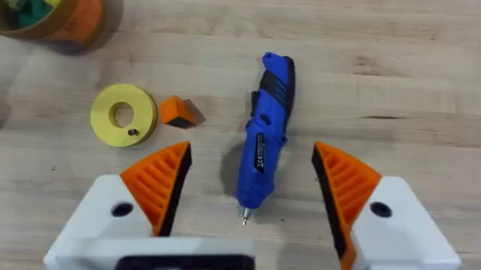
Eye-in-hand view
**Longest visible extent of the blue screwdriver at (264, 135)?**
20.0 cm

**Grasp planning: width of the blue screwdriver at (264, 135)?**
5.3 cm

